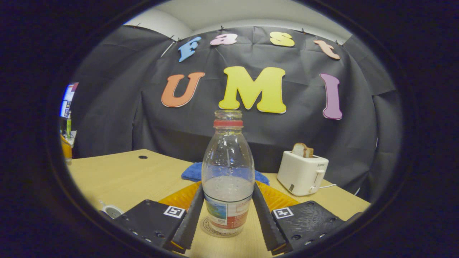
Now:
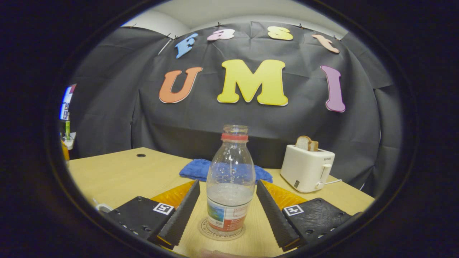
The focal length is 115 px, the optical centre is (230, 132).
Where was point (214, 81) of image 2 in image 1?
[216, 87]
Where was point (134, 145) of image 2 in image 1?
[135, 147]
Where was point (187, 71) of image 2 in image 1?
[189, 75]
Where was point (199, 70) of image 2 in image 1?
[202, 75]
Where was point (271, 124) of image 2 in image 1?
[269, 131]
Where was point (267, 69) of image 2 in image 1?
[267, 76]
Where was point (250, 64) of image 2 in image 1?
[251, 71]
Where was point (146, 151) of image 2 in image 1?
[148, 153]
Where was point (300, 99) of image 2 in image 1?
[298, 107]
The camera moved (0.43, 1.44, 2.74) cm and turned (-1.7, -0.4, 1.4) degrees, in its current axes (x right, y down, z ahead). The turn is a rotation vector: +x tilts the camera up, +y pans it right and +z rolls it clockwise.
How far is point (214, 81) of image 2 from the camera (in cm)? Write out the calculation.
Match in image 1: (216, 87)
Lens distortion: too large to triangulate
Depth ≈ 59.4 cm
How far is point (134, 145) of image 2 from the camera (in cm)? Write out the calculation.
Match in image 1: (135, 147)
Lens distortion: too large to triangulate
Depth ≈ 73.5 cm
